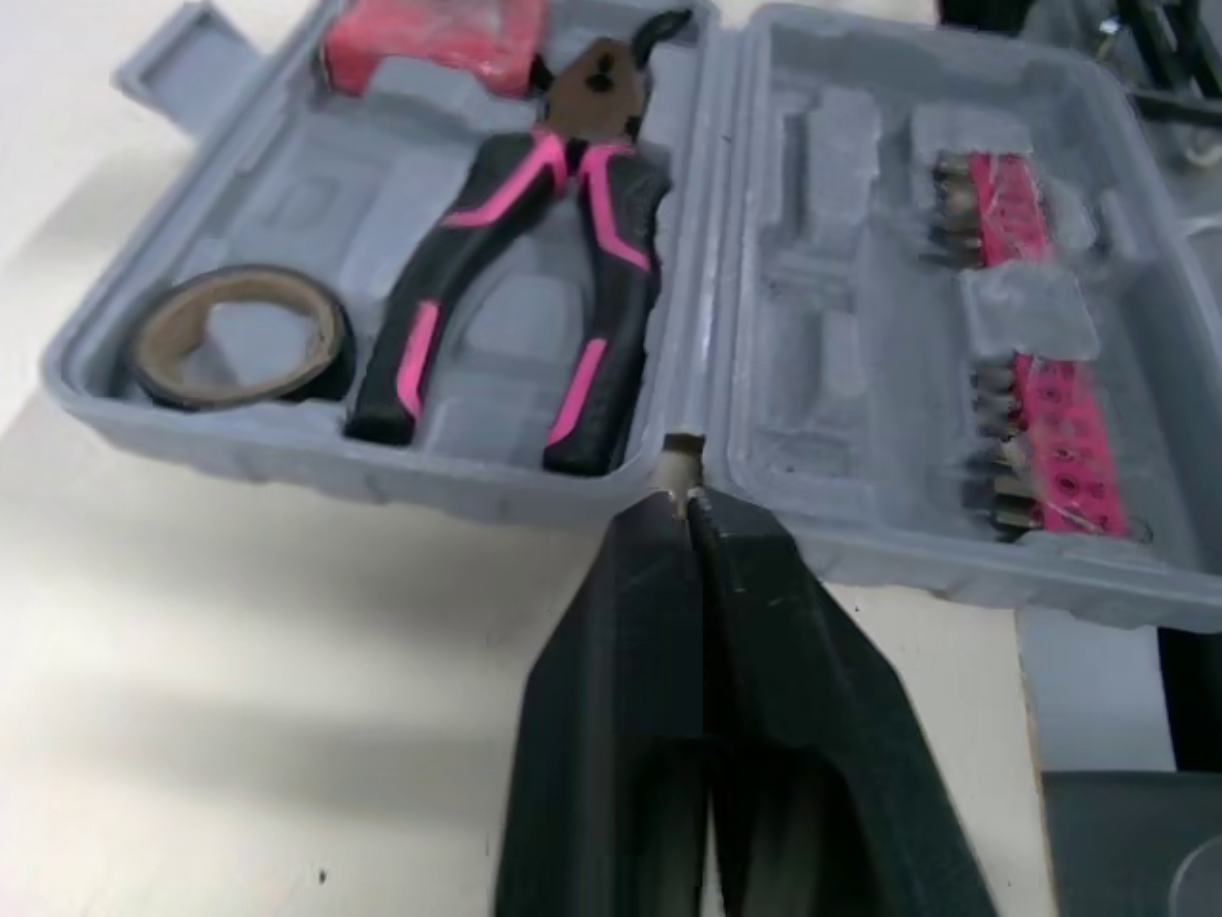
Q1. Nudging the tape roll so it sits nearer the image's vertical centre line means moving it which way, right or left?
Options: left | right
A1. right

Q2. Compared with the left side of the image, does the right side show less or more of the tool case at (812, 348)?
Options: more | less
A2. more

Q3. If a curtain were drawn across the photo starting from the left edge, would the tape roll be hidden before the centre is?
Options: no | yes
A3. yes

